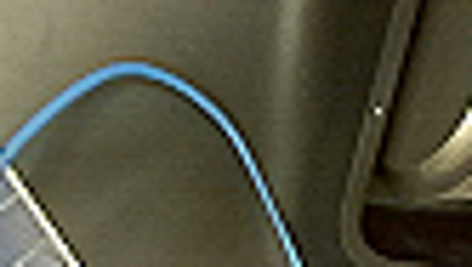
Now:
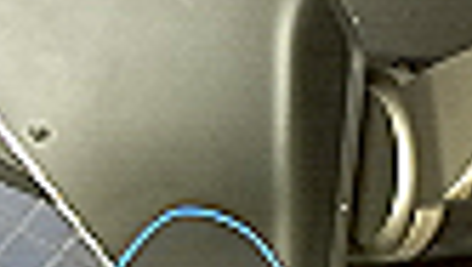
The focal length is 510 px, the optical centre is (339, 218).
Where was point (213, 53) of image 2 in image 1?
out of view
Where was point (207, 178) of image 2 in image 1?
[171, 32]
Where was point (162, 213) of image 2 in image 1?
[90, 74]
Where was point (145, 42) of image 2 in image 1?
out of view
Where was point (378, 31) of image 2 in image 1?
out of view
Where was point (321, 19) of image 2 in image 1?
out of view
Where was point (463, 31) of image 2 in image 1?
out of view
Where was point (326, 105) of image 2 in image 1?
out of view
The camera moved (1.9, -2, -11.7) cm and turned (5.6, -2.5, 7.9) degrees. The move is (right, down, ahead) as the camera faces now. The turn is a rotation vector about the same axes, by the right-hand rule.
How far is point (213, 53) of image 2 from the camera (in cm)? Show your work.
In image 1: out of view, so can't triangulate
Depth by eye: about 32.2 cm
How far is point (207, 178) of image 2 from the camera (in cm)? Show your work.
In image 1: (171, 32)
Lens distortion: small
Without the rotation = (171, 32) rotated by (-5.6, 2.5, -7.9) degrees = (180, 111)
Parallax in y = 111 - 178 = -67 px
Pixels from centre = 111 - 218 = -107 px
Depth = (focal length * move down - pixels from centre * move ahead) / parallax = (510 * (-2) - (-107) * (-11.7)) / (-67) = (-1020 - 1251.9) / (-67) = -2271.9 / (-67) = 33.9 cm
